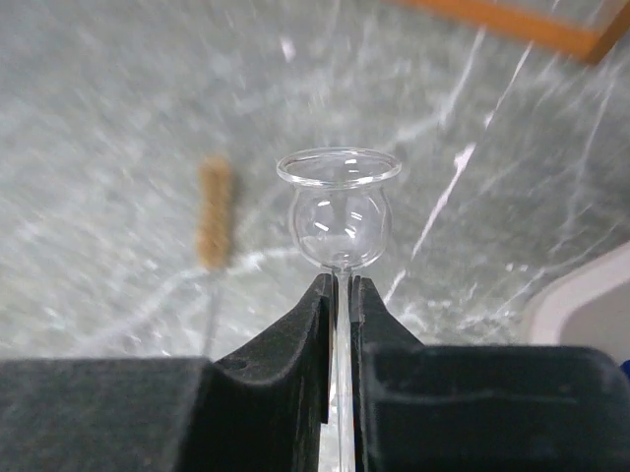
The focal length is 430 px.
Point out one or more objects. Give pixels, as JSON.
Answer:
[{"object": "glass tube", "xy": [339, 211]}]

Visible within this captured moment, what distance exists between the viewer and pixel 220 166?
35.9cm

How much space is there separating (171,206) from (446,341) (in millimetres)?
260

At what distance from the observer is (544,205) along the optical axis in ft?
1.017

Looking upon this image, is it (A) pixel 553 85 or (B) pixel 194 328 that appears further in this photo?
(B) pixel 194 328

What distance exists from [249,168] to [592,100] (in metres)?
0.281

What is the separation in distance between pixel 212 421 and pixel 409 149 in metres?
0.327

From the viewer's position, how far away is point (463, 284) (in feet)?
1.056

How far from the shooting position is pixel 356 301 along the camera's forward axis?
0.385 ft

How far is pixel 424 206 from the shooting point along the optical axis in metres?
0.334

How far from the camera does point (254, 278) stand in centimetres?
36.6

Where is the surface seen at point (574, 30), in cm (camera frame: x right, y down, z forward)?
(19.2, -15.3, 29.4)

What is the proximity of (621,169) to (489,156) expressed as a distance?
0.322 ft

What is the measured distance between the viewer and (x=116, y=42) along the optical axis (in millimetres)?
418

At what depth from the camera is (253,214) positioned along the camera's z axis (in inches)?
14.59

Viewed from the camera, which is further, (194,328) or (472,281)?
(194,328)

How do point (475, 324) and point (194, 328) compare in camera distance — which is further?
point (194, 328)

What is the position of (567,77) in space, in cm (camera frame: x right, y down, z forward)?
(19.7, -12.5, 31.1)
